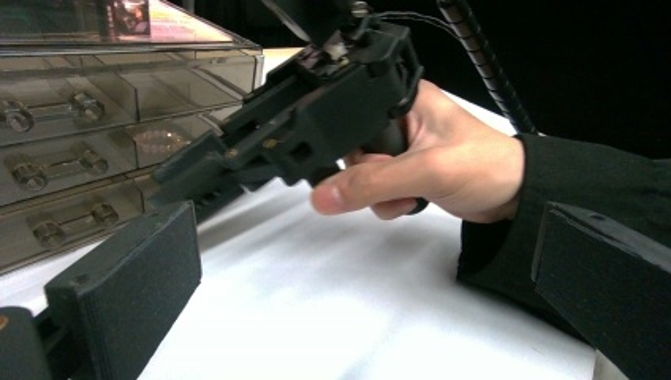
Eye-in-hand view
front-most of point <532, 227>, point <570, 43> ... Point <532, 227>
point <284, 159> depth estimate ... 14 cm
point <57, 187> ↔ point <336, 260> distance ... 16 cm
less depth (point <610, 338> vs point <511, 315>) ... Point <610, 338>
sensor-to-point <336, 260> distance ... 23 cm
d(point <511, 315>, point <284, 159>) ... 19 cm
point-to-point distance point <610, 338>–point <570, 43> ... 64 cm
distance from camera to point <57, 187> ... 17 cm
